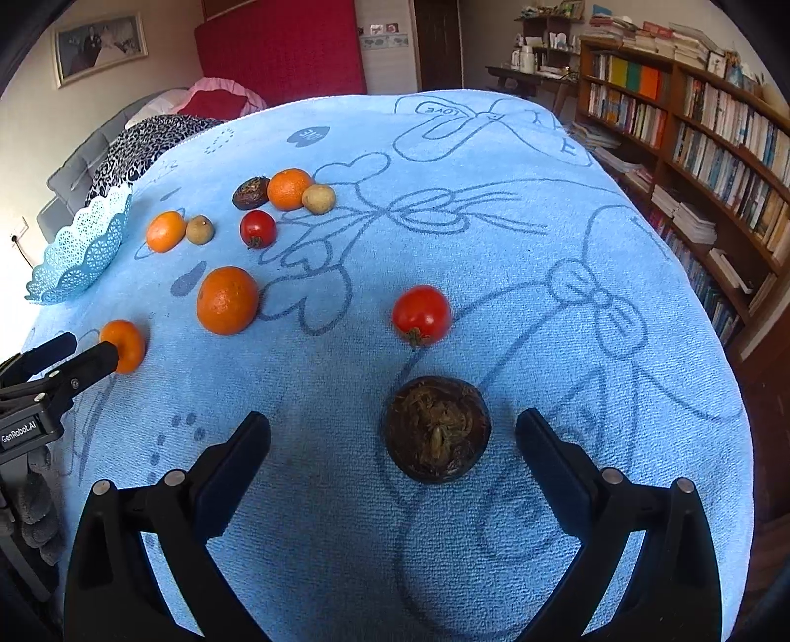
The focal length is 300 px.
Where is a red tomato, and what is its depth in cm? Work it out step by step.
Location: (421, 314)
Edges: (400, 336), (445, 296)
Span in pixels = √((445 − 400)² + (336 − 296)²) = 60 px
Real span ≈ 2.7 cm
Distance = focal length × real span / span in pixels = 300 × 2.7 / 60 = 13.5 cm
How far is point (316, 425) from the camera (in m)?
0.124
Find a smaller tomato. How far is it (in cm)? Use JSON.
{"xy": [257, 228], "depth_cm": 19.2}
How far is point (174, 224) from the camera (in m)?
0.222
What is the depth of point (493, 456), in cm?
10.9
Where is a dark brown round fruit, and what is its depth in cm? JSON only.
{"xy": [437, 428], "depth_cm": 9.4}
